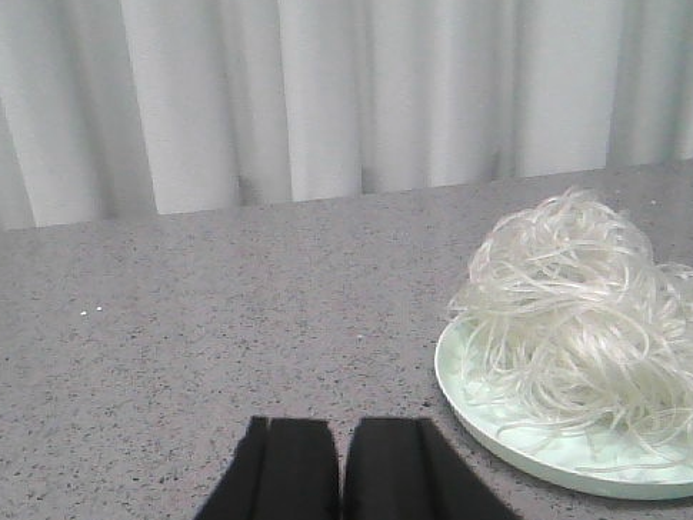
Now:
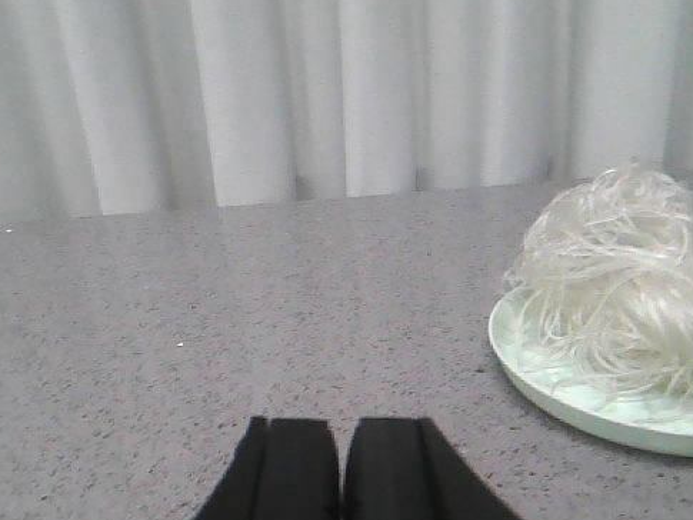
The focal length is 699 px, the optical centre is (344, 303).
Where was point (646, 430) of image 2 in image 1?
[589, 478]
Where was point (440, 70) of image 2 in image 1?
[383, 69]
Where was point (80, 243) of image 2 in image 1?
[12, 261]
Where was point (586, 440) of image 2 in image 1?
[531, 482]
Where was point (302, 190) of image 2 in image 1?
[245, 192]
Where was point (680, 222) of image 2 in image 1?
[621, 255]
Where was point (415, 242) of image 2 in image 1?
[361, 253]
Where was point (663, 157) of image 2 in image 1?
[607, 154]
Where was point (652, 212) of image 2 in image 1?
[594, 244]
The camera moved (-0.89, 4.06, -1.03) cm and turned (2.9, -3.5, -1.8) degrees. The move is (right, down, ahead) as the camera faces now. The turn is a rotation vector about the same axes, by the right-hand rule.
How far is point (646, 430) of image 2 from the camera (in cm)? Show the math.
Match in image 1: (589, 478)
Lens distortion: small
With the camera's turn undone = (589, 478) rotated by (-2.9, 3.5, 1.8) degrees = (636, 529)
Shift in y = 529 - 430 = 99 px
Pixels from centre = 529 - 303 = 226 px
Depth = (focal length · move down - pixels from centre · move ahead) / shift = (699 · 4.06 - 226 · (-1.03)) / 99 = (2837.94 - (-232.78)) / 99 = 3070.72 / 99 = 31.0 cm
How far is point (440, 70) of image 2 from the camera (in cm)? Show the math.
Match in image 1: (383, 69)
Lens distortion: small
With the camera's turn undone = (383, 69) rotated by (-2.9, 3.5, 1.8) degrees = (432, 109)
Shift in y = 109 - 70 = 39 px
Pixels from centre = 109 - 303 = -194 px
Depth = (focal length · move down - pixels from centre · move ahead) / shift = (699 · 4.06 - (-194) · (-1.03)) / 39 = (2837.94 - 199.82) / 39 = 2638.12 / 39 = 67.6 cm
